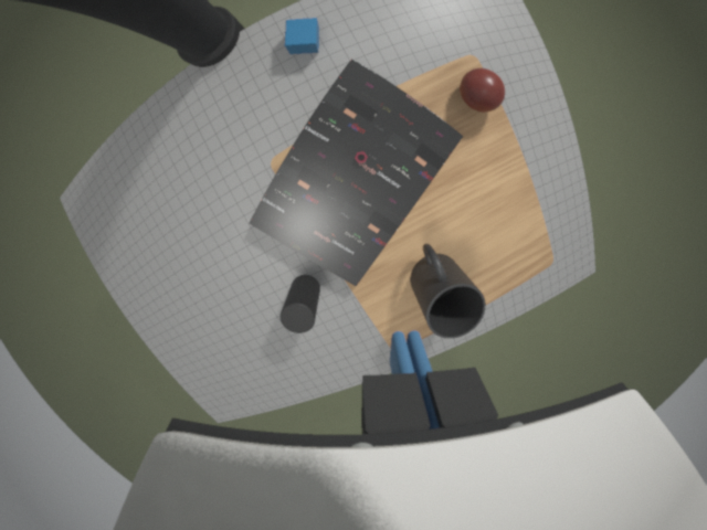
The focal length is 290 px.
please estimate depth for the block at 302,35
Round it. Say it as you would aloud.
Ten inches
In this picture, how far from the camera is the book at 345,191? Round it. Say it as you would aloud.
Fourteen inches
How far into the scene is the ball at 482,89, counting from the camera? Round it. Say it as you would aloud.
Eleven inches
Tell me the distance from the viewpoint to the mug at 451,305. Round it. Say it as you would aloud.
Sixteen inches
